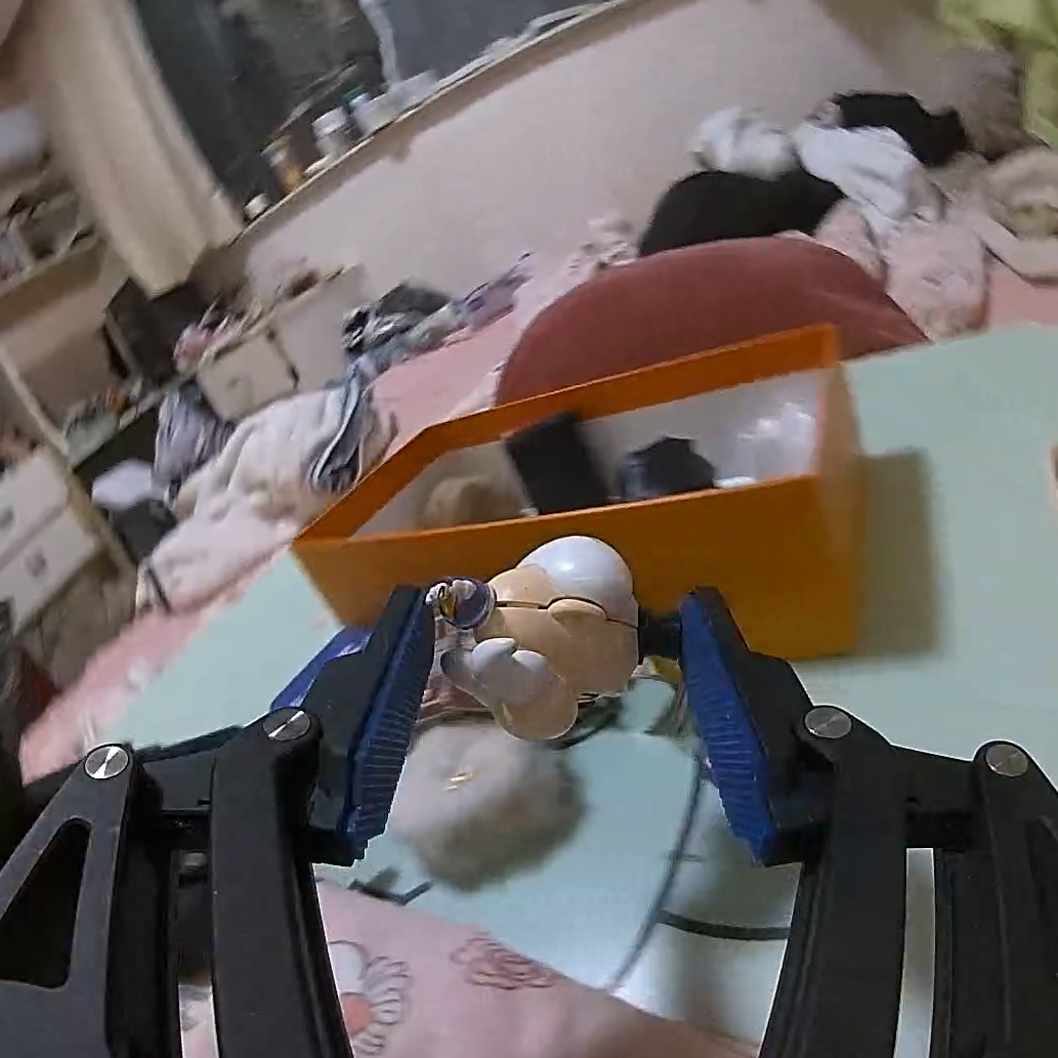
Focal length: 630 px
**Question:** What's the actual width across the small figurine located at <551, 632>, in cm? Return JSON.
**Answer:** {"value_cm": 3.9}

**Question:** Can you estimate how far the small figurine located at <551, 632> is from the orange box located at <778, 544>, in cm? Return JSON.
**Answer:** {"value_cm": 8.0}

